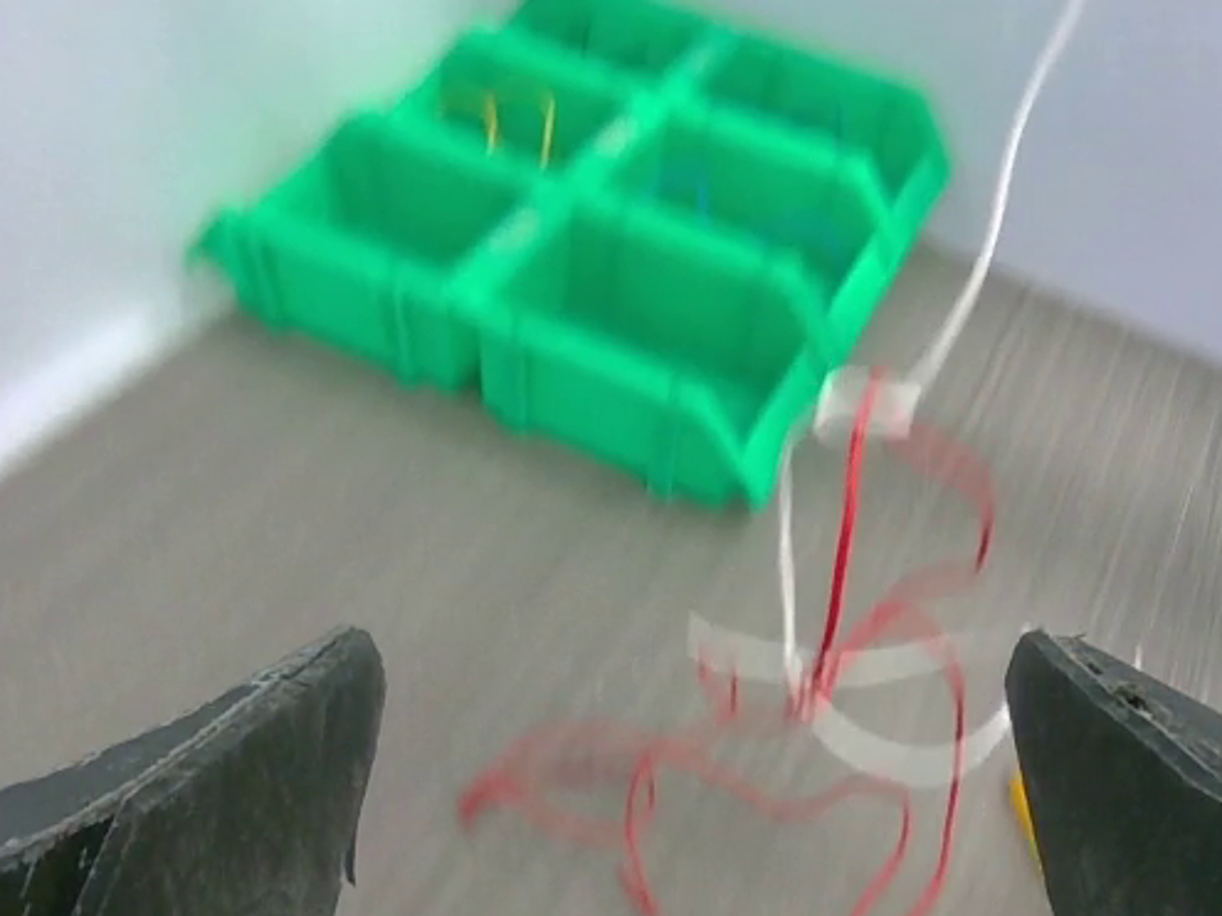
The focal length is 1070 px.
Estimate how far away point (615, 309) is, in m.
0.644
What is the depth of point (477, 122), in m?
0.738
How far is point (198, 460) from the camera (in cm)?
55.3
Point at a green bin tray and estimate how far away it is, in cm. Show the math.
Location: (598, 233)
Opposite edges: (371, 109), (864, 325)
Size in the image = √((864 - 371)² + (325 - 109)²) = 538 px
Real size ≈ 31.9 cm
Depth = focal length · real size / size in the image = 1070 · 31.9 / 538 = 63.4 cm
